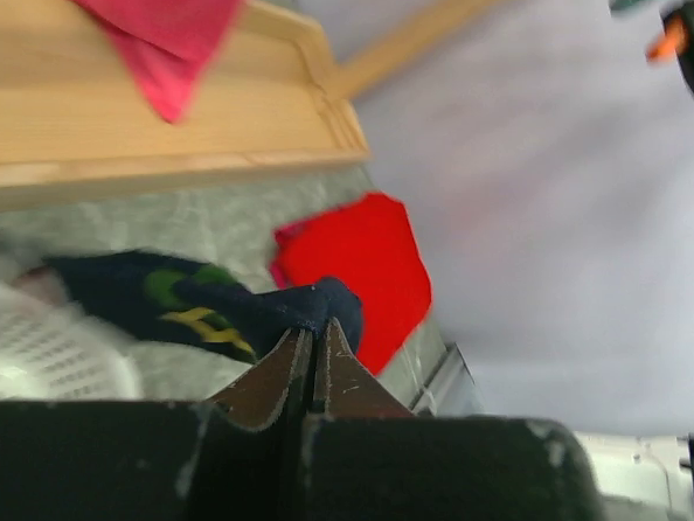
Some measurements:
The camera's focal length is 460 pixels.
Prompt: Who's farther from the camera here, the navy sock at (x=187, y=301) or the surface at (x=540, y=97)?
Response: the surface at (x=540, y=97)

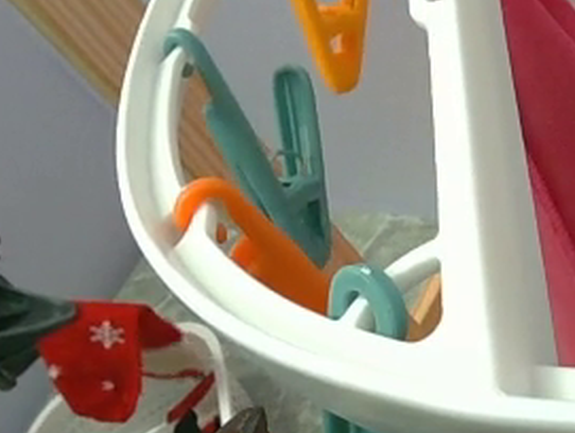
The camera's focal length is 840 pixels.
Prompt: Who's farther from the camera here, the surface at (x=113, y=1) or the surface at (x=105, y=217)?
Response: the surface at (x=105, y=217)

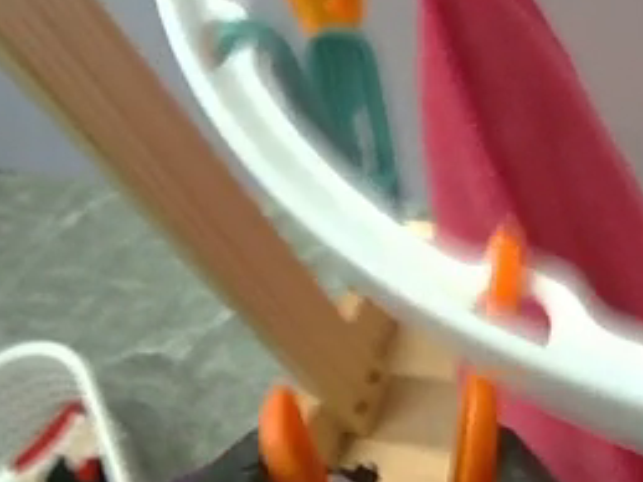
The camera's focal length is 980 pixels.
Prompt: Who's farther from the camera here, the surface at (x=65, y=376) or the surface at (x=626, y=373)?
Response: the surface at (x=65, y=376)

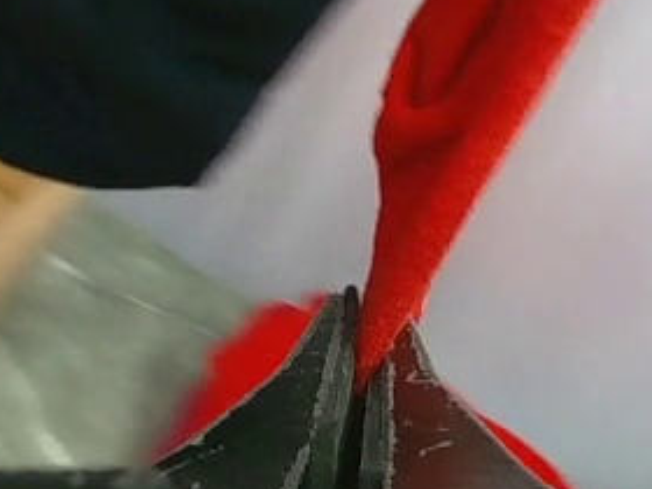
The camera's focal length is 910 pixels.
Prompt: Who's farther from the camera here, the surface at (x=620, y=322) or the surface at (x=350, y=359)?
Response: the surface at (x=620, y=322)

